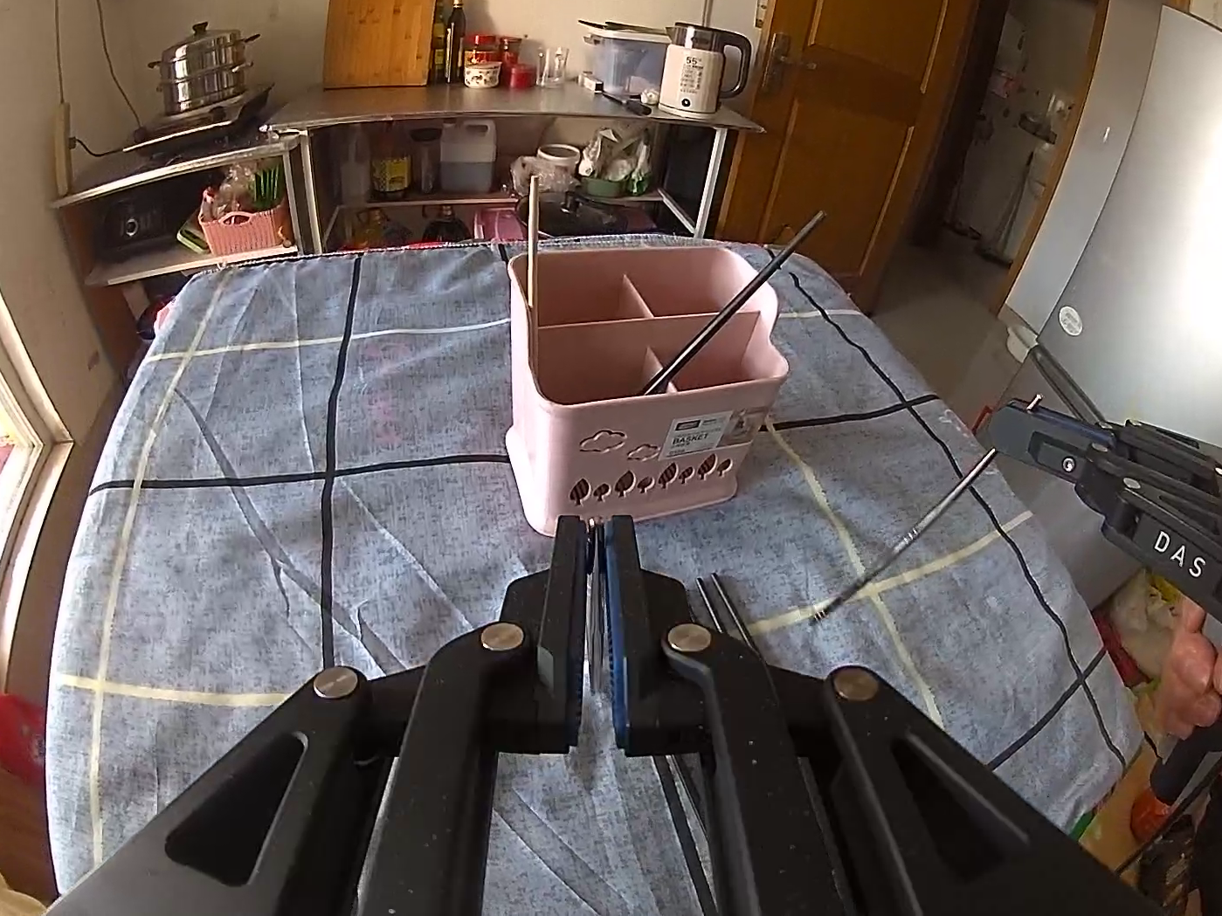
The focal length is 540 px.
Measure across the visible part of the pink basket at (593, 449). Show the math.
Physical span ~ 17.0 cm
Opposite edges: (642, 247), (650, 517)
Apparent span = sqrt((650 - 642)**2 + (517 - 247)**2) = 270 px
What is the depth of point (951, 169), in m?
2.56
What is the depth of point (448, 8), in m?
1.17
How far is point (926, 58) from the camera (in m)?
1.24
